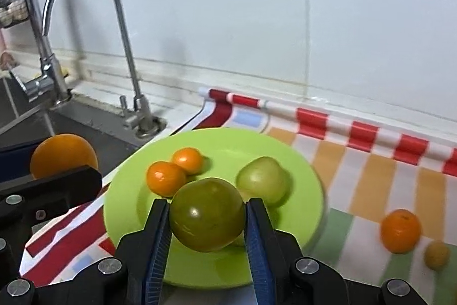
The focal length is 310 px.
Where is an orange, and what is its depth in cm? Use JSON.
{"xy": [58, 154], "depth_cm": 14.6}
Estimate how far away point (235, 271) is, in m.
0.23
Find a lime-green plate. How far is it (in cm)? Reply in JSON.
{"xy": [229, 149], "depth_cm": 37.5}
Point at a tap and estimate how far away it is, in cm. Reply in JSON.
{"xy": [140, 119], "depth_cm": 45.4}
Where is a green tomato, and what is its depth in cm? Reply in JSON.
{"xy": [207, 210], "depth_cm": 10.6}
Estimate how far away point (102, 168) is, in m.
0.42
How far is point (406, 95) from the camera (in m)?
0.31
